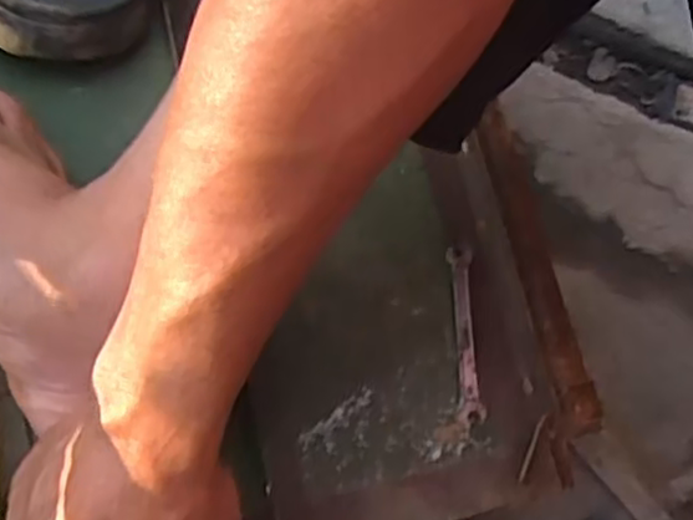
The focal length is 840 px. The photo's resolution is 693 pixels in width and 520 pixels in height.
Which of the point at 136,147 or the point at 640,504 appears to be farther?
the point at 640,504

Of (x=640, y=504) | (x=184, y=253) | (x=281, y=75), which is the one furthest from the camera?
(x=640, y=504)

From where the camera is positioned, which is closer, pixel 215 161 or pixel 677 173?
pixel 215 161

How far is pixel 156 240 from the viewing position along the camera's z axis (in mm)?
281

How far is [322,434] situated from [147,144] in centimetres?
18.2

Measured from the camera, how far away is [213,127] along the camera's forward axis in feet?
0.83

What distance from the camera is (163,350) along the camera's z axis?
0.933 feet

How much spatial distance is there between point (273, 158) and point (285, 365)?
21.5 cm

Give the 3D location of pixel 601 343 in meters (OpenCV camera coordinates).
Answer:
(0.239, 0.079, 0.782)

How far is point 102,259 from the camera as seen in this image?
1.137 feet

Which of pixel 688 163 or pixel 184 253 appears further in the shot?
pixel 688 163

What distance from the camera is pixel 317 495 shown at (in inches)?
17.05

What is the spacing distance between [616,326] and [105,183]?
1.844 ft

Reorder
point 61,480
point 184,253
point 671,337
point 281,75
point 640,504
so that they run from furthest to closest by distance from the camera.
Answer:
point 671,337, point 640,504, point 61,480, point 184,253, point 281,75

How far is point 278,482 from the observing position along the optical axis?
1.409 ft

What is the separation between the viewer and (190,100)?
0.857 ft

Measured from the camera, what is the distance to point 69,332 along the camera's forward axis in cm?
35.7

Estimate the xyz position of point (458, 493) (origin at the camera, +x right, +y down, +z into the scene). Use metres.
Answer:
(0.060, 0.125, 0.450)

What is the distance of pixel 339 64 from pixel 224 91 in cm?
3.6

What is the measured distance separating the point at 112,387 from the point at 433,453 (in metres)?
0.21

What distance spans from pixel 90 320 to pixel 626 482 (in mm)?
522

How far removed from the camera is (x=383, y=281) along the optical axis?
0.48 meters

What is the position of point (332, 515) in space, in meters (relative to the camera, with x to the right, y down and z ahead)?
(-0.007, 0.131, 0.432)
